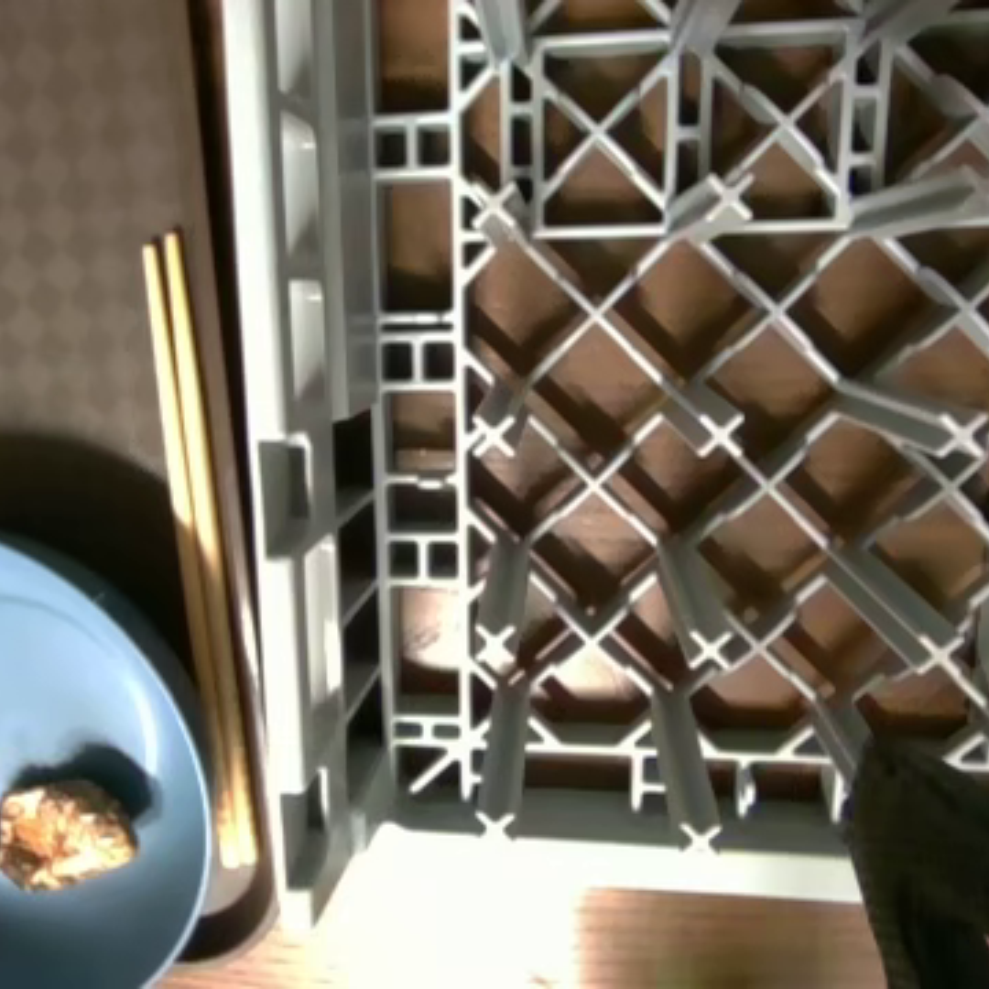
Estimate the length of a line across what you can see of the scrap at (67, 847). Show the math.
True size ≈ 4.2 cm
Endpoints: (67, 781), (67, 885)
Apparent size = 885 − 781 = 104 px
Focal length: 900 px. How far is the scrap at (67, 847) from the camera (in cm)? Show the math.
Distance = focal length × true size ÷ apparent size = 900 × 4.2 ÷ 104 = 36.3 cm
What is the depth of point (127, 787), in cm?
35.4
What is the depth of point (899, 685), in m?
0.298
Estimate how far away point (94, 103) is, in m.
0.303
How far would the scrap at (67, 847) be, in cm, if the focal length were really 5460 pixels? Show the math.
Distance = focal length × true size ÷ apparent size = 5460 × 4.2 ÷ 104 = 220.5 cm
